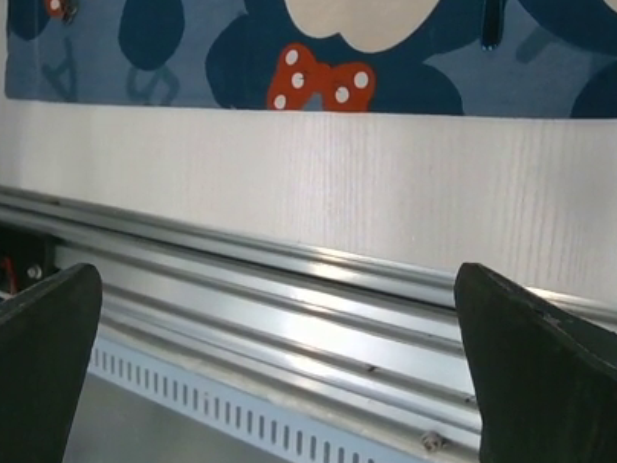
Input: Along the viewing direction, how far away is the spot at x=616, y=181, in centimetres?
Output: Roughly 29.5 centimetres.
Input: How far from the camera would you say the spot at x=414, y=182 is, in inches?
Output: Somewhere near 13.9 inches.
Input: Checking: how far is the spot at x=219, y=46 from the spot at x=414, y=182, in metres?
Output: Around 0.173 metres, point to point.
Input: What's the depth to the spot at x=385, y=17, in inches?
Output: Maybe 13.5 inches.
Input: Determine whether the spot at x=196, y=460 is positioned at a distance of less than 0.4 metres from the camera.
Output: no
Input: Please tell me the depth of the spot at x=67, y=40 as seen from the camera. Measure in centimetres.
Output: Around 50.8 centimetres.
